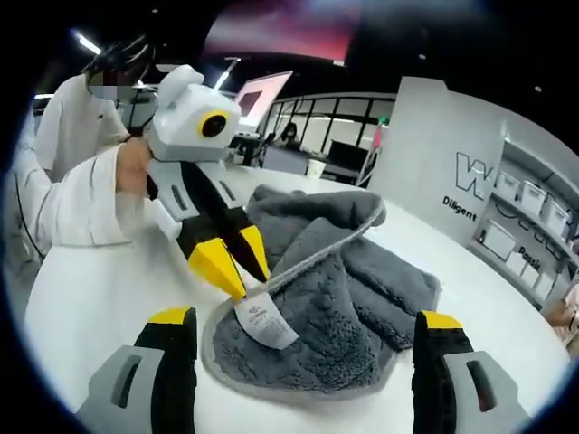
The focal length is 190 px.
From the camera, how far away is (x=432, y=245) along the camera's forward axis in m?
0.491

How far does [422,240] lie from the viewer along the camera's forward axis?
51.0 cm

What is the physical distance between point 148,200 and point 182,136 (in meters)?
0.223

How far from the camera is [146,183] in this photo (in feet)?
0.505

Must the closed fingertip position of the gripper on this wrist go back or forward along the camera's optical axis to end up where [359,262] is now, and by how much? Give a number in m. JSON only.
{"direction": "forward", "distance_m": 0.090}

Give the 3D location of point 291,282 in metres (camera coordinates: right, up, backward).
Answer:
(-0.008, -0.051, -0.164)

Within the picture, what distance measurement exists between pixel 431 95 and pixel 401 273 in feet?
9.913

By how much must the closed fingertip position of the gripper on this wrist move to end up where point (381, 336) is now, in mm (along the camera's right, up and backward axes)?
(62, -46, -13)

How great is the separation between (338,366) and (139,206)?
1.099ft

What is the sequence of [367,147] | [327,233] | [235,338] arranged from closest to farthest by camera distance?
[235,338], [327,233], [367,147]

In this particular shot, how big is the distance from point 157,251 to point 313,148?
16.385 feet

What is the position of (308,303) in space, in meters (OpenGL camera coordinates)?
(0.007, -0.064, -0.147)

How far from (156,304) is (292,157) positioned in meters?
2.439

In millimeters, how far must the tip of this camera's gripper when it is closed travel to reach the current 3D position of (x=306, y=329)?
24

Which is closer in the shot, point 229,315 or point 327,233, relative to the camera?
point 229,315

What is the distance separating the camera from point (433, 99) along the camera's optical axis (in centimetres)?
177.9

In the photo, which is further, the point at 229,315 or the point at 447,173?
the point at 447,173

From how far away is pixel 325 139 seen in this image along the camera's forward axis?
437.9 cm

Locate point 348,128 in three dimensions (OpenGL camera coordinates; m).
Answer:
(1.070, 2.145, -3.785)

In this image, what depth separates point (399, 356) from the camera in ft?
0.428

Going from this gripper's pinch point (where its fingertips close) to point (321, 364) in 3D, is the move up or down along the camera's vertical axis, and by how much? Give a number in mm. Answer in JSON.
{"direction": "down", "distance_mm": 43}

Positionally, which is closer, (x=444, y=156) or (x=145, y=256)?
(x=145, y=256)

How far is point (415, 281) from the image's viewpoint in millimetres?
229

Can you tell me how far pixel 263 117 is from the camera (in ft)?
1.673

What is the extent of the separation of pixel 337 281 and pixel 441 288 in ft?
0.834

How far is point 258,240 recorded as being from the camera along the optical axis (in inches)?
6.25

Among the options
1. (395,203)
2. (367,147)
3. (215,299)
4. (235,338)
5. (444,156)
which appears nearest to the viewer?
(235,338)
